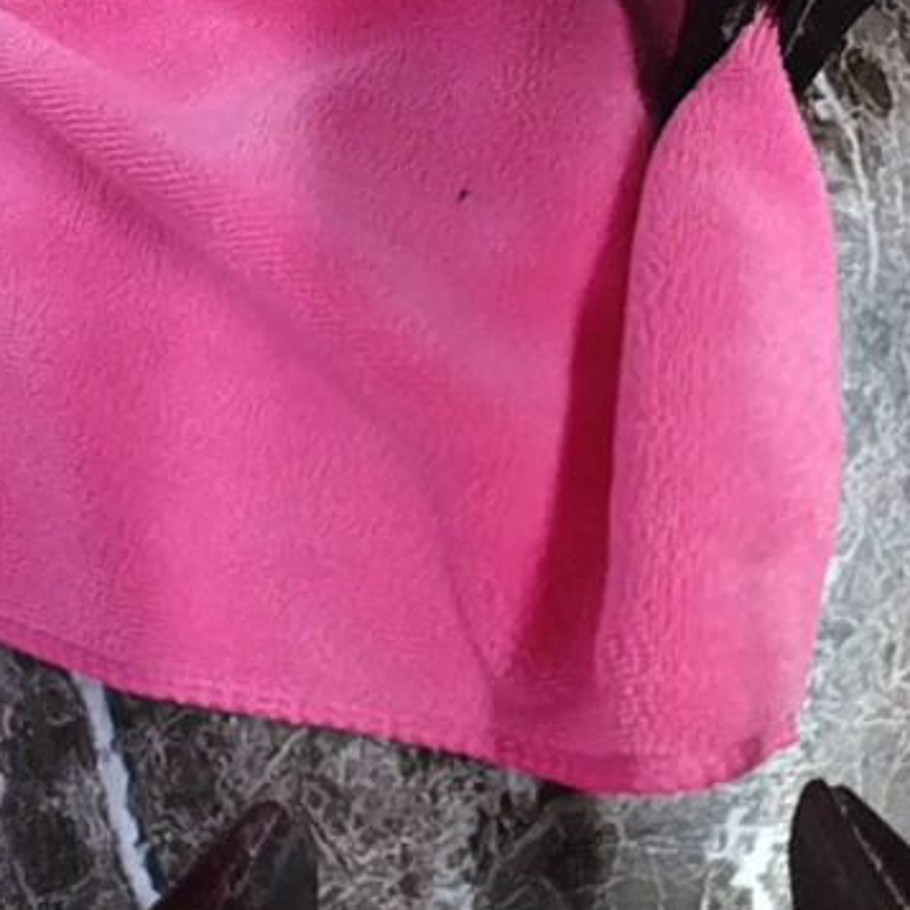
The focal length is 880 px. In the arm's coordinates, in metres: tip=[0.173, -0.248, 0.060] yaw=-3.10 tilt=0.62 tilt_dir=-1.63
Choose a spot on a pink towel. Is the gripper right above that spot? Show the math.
Pink towel: at (253, 327)
Spot straight below the gripper: (538, 771)
Gap right in the image ≈ -0.044 m
Gap up in the image ≈ 0.071 m
Image right, in the arm's axes = (cos(yaw), sin(yaw)) = (cos(-3.10), sin(-3.10)) = (-0.999, -0.042)
Image up, in the arm's axes = (-sin(yaw), cos(yaw)) = (0.042, -0.999)
Move = gap right · image right + gap up · image up = -0.044 · (-0.999, -0.042) + 0.071 · (0.042, -0.999) = (0.047, -0.069) m
Target = tip + move = (0.173, -0.248) + (0.047, -0.069) = (0.220, -0.317) m
Length of the move = √(0.047² + (-0.069)²) = 0.083 m
Lined up (within 0.02 m)? 0.083 ≥ 0.02, so no
